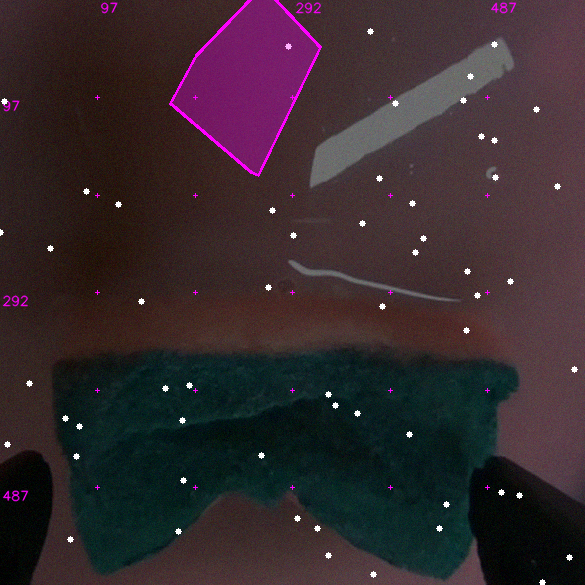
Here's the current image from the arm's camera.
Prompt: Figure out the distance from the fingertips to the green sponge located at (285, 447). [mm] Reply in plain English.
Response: Measured from the fingertips, the green sponge located at (285, 447) is 9mm away.

